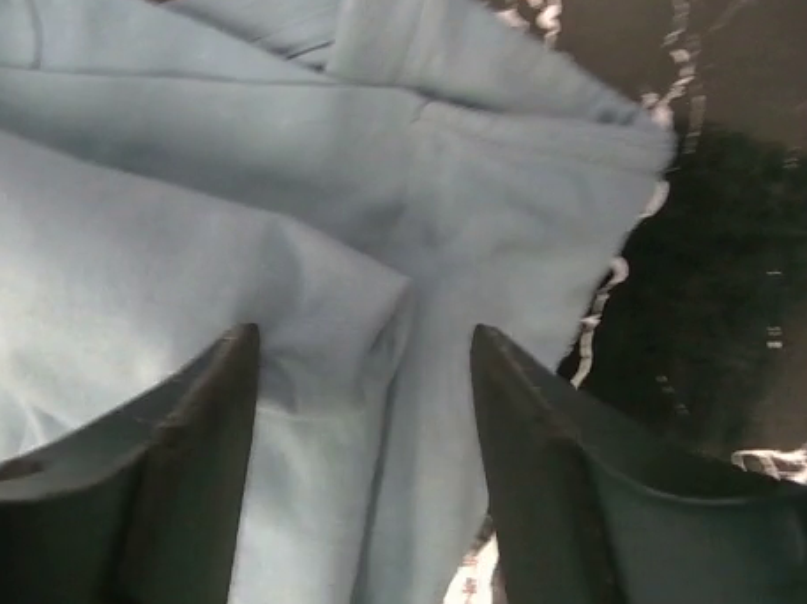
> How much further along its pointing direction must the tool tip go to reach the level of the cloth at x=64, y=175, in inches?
1.5 in.
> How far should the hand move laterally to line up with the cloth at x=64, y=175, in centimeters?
7.1 cm to the left.
